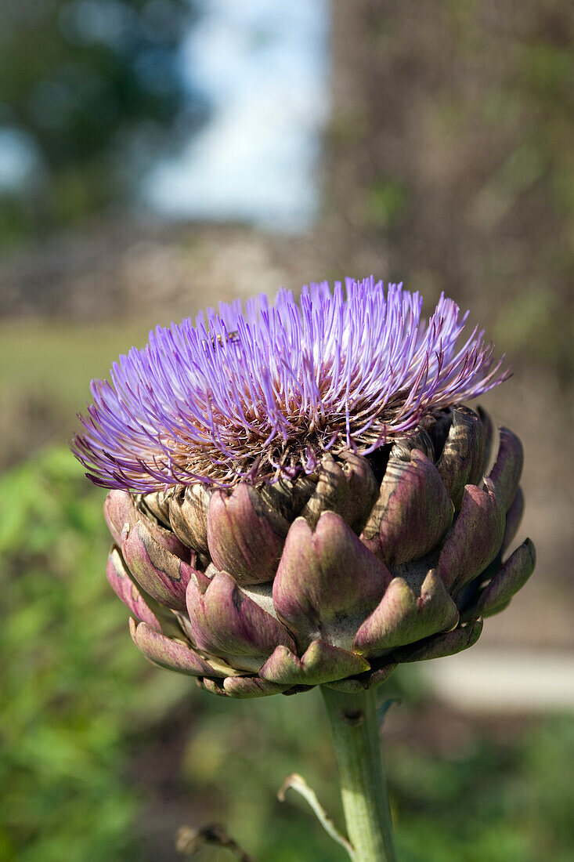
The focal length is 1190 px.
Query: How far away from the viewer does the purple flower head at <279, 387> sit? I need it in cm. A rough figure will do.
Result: about 32 cm
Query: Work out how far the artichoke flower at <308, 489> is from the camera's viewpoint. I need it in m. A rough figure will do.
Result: about 0.30 m
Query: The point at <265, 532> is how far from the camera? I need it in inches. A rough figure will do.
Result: about 12 in
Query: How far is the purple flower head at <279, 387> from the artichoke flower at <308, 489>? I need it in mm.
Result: about 33 mm
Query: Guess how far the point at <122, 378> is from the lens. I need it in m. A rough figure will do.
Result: about 0.33 m
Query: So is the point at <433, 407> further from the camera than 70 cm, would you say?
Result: no
